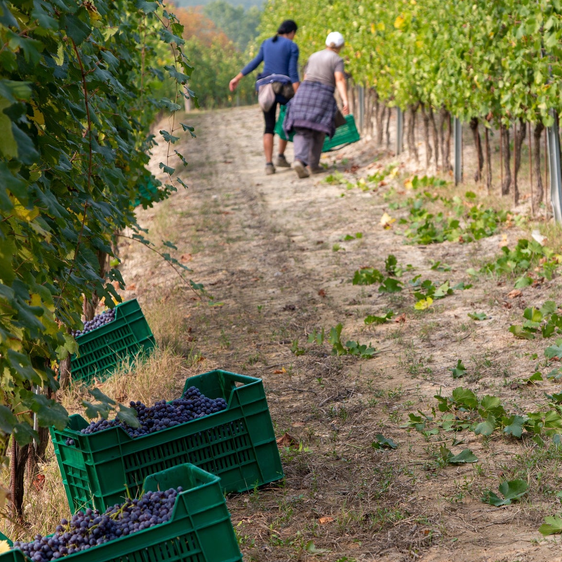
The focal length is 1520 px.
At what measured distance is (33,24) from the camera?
4035 millimetres

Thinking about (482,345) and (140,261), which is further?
(140,261)

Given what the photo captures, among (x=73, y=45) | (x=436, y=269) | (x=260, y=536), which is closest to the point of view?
(x=73, y=45)

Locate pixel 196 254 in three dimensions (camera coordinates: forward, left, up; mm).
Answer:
(16032, 887, 279)

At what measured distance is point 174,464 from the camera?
605 centimetres

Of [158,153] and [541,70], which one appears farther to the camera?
[158,153]

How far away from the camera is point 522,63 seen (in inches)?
550

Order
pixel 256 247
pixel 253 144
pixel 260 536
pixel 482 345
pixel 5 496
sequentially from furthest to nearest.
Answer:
pixel 253 144, pixel 256 247, pixel 482 345, pixel 260 536, pixel 5 496

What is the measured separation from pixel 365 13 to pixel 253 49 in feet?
85.6

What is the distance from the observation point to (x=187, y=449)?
20.0 ft

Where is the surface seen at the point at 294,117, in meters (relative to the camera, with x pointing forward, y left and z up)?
(21.48, -0.19, 2.30)

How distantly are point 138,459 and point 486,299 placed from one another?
5.72 metres

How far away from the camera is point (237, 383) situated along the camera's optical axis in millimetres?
8561

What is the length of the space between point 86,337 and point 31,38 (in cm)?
597

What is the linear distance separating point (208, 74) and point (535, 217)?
156 feet

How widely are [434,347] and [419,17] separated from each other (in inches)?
423

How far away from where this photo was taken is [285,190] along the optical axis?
861 inches

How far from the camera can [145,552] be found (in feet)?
14.7

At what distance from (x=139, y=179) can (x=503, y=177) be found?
6564 mm

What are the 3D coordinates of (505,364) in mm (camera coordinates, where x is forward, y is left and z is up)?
(8753, -1291, -483)

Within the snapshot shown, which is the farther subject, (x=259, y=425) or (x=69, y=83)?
(x=259, y=425)

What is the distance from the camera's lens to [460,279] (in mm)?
12483

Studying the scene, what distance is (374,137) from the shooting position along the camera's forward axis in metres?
29.4
